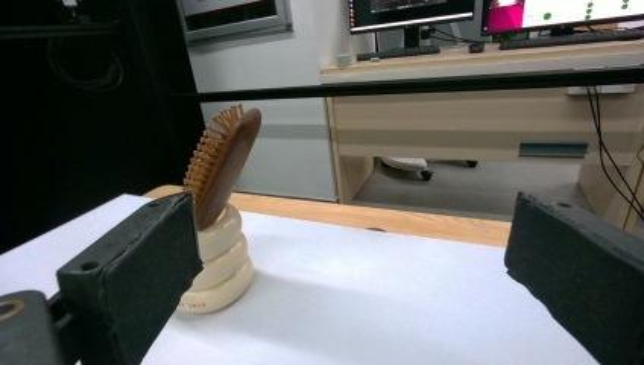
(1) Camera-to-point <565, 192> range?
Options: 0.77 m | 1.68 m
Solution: 1.68 m
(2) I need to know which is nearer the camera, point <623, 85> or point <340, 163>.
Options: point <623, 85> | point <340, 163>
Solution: point <623, 85>
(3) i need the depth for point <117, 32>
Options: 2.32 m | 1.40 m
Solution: 1.40 m
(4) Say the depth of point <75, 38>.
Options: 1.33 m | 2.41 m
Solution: 1.33 m
